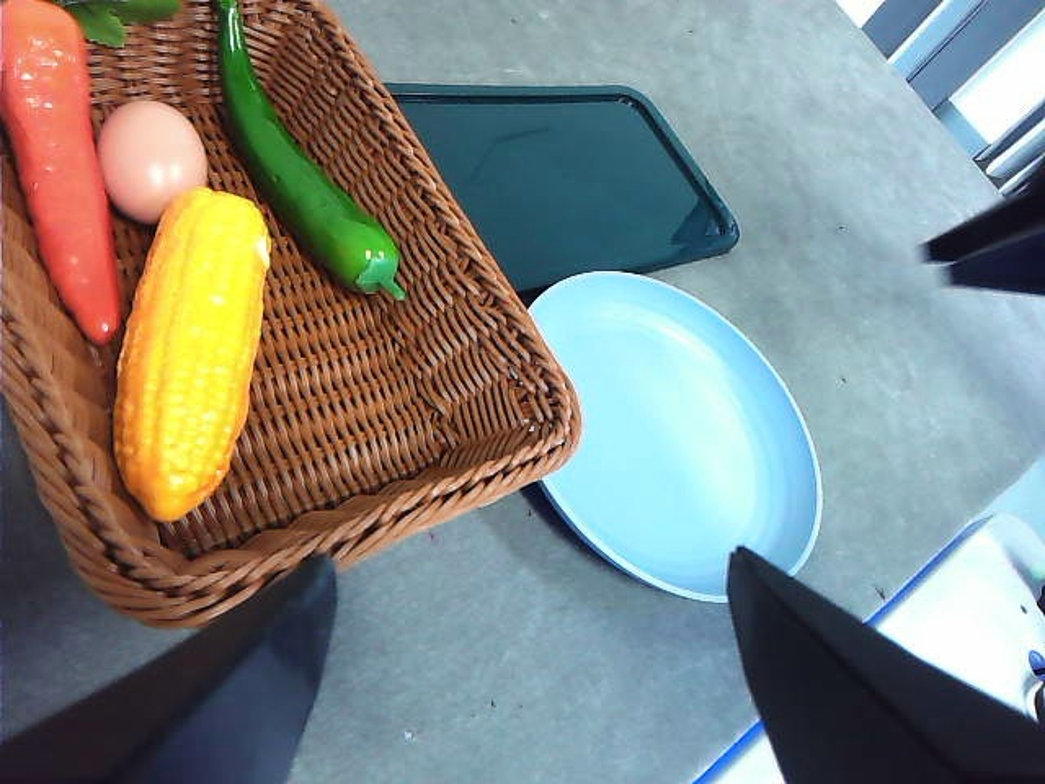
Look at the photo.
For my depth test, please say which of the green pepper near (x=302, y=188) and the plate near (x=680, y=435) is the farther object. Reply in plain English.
I think the plate.

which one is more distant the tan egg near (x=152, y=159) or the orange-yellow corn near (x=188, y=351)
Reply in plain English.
the tan egg

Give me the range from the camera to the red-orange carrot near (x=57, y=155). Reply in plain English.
That's 287 millimetres.

